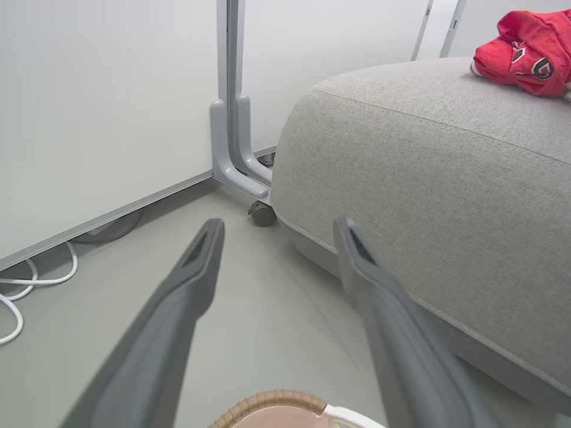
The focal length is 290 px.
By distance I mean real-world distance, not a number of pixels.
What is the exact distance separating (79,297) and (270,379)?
1.127 ft

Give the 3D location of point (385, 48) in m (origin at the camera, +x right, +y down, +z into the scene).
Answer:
(0.387, -0.644, 1.090)

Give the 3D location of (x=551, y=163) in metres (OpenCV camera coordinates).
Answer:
(0.247, -0.047, 0.257)

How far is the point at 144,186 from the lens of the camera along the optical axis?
572 mm

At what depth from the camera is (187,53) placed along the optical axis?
1.692 feet

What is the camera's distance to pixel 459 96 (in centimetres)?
33.1

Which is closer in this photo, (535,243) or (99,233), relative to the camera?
(535,243)

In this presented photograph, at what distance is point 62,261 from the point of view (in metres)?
0.528

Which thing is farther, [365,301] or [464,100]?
[464,100]

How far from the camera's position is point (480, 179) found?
0.937ft

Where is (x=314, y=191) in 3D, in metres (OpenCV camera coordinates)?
(0.044, -0.034, 0.426)

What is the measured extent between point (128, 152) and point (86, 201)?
0.110m

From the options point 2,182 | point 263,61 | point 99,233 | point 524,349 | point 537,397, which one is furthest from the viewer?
point 263,61

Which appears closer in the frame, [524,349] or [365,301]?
[365,301]

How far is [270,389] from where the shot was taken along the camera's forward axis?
39.9 cm

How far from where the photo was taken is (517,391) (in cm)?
36.1

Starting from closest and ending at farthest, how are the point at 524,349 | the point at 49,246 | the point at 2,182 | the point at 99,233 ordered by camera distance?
1. the point at 524,349
2. the point at 2,182
3. the point at 49,246
4. the point at 99,233

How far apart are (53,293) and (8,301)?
0.061 metres

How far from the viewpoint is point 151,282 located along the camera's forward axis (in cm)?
52.1

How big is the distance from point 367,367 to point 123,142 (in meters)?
0.542

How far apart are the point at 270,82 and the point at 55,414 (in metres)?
0.740

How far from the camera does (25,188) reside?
410 mm

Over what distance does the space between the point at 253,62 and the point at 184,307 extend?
2.276 feet
